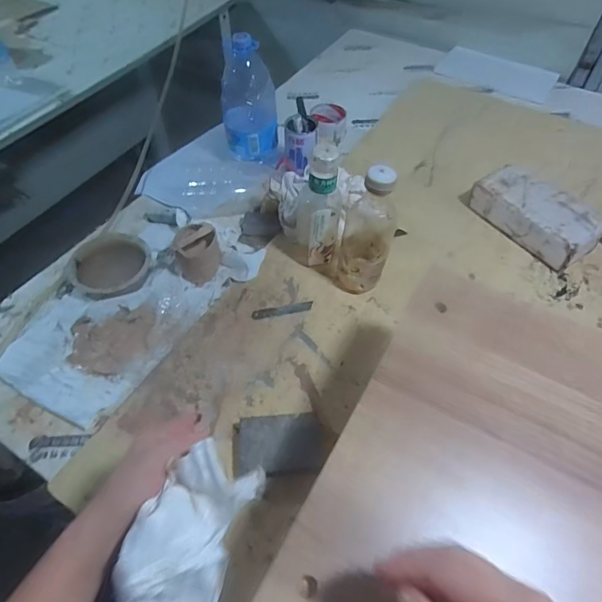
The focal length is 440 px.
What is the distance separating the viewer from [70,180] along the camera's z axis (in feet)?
5.351

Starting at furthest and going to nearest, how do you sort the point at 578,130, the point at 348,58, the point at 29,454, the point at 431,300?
the point at 348,58
the point at 578,130
the point at 29,454
the point at 431,300

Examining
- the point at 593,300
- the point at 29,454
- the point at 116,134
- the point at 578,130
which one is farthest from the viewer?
the point at 116,134

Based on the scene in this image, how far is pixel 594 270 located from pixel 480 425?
54.2cm

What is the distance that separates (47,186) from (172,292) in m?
1.162

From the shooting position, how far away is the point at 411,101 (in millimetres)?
1068

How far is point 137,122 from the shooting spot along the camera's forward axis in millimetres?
1698

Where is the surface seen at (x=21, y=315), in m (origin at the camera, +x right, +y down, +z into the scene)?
(-0.442, 0.022, 0.690)

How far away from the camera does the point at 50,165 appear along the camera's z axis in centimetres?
151.6

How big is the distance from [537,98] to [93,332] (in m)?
1.181

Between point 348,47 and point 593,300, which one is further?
point 348,47

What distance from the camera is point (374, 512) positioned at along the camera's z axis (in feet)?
1.131

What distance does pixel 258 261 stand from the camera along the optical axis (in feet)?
2.430

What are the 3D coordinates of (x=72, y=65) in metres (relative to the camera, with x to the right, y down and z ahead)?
(-0.599, -0.619, 1.145)

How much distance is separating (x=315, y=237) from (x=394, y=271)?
16.0 centimetres

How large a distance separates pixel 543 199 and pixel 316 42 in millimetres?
1004

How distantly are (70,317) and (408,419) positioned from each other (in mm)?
548

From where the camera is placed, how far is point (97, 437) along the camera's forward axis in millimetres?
560

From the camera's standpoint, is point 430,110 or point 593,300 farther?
point 430,110

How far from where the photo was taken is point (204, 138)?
0.979 m

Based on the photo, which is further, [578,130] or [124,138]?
[124,138]

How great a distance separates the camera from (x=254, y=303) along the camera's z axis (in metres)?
0.688

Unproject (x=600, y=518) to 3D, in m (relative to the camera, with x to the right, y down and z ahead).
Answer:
(0.229, 0.167, 0.334)
